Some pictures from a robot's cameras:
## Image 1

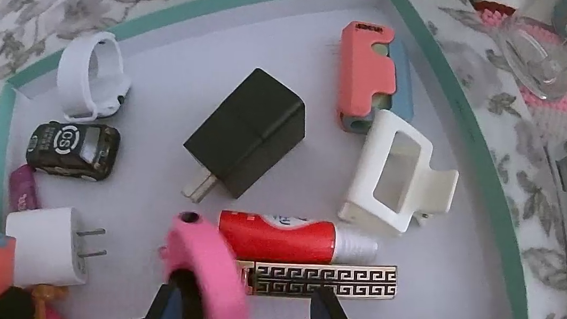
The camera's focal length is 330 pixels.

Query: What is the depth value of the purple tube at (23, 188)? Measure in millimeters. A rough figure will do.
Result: 183
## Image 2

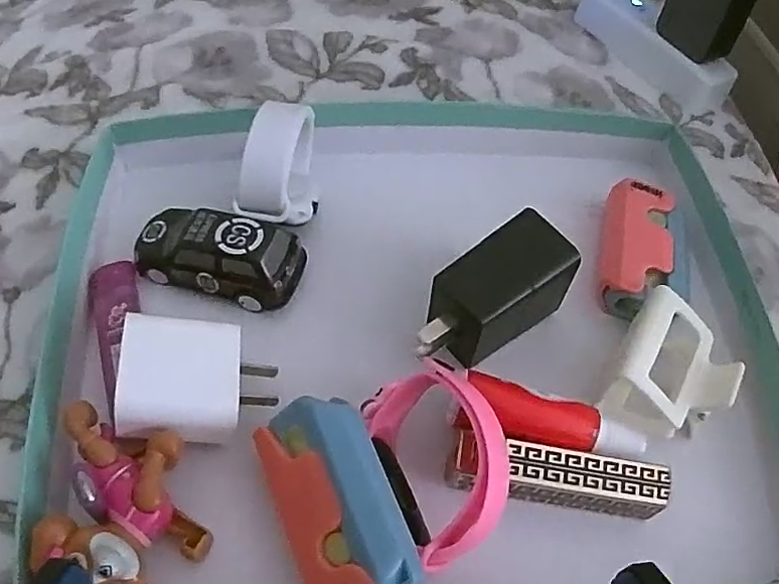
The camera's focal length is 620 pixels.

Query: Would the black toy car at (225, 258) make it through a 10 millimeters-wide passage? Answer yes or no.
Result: No.
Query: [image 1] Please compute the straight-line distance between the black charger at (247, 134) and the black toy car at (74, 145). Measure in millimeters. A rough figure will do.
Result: 98
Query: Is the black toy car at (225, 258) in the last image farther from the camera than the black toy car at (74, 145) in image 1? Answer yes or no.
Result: Yes.
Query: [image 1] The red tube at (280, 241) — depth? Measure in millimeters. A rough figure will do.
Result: 139
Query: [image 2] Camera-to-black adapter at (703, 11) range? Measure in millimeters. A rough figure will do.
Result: 274
